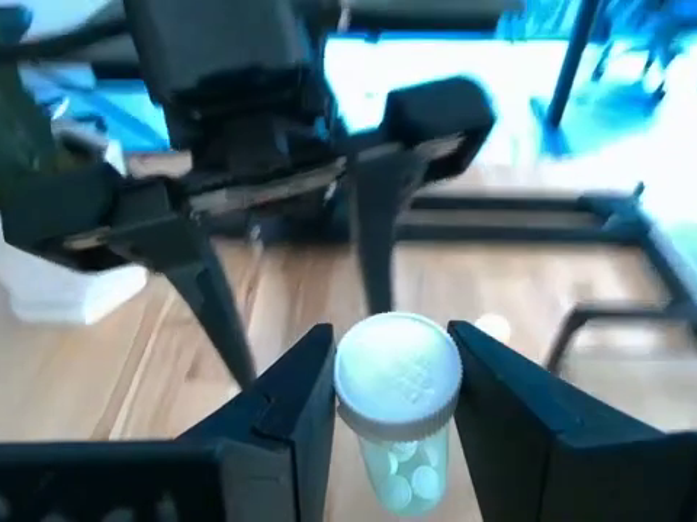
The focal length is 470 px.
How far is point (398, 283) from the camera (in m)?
0.48
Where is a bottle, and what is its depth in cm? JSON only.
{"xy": [397, 398], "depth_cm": 8.7}
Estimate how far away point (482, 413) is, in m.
0.08
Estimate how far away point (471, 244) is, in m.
0.53
